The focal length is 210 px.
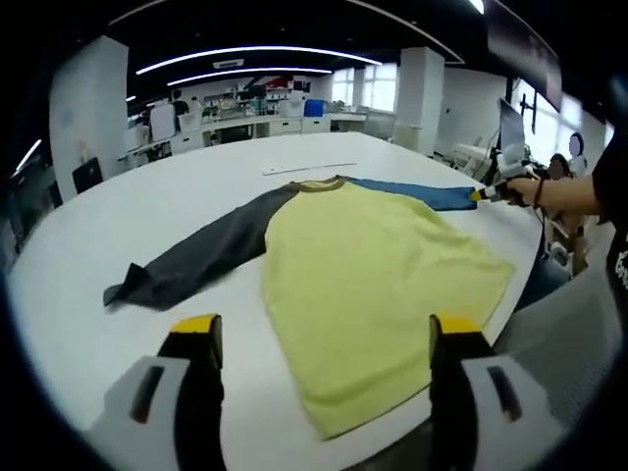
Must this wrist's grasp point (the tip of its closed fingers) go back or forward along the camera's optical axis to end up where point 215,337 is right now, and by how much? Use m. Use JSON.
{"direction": "back", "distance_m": 0.041}

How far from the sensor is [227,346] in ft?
0.529

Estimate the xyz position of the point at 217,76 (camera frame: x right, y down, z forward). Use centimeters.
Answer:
(-338.3, -491.2, 456.2)

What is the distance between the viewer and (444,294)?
22.0 centimetres

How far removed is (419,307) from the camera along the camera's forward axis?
0.679ft

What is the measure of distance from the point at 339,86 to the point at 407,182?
24.624ft

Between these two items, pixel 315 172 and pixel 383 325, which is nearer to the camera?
pixel 383 325

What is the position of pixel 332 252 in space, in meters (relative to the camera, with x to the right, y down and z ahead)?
(0.012, 0.031, 0.280)

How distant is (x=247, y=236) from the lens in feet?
0.971

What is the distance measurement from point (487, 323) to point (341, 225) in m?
0.265

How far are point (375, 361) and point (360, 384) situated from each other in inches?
1.05

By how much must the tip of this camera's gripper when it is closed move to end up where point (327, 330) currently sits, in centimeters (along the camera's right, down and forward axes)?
(0.6, 4.8, 6.2)

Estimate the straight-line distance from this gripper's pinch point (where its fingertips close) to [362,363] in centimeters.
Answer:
8.5

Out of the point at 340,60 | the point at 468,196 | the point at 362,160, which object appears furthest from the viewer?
the point at 340,60

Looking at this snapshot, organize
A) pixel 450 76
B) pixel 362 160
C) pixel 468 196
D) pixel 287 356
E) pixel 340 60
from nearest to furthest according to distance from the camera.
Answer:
pixel 287 356 < pixel 468 196 < pixel 362 160 < pixel 450 76 < pixel 340 60

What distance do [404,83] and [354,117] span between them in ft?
6.955

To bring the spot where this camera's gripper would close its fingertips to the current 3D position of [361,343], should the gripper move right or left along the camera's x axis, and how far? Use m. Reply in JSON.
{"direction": "right", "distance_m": 0.039}

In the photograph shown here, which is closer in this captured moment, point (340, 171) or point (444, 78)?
point (340, 171)

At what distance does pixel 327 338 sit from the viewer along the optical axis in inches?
7.05

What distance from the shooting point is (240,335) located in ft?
0.572

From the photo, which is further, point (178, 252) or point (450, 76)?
point (450, 76)

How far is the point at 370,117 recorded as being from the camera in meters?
2.553

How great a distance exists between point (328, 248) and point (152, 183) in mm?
665

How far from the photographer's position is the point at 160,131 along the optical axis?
154.9 cm

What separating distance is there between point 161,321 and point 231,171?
0.500 m

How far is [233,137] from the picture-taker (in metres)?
2.911

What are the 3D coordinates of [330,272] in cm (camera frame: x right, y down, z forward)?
(0.8, 5.2, 25.1)
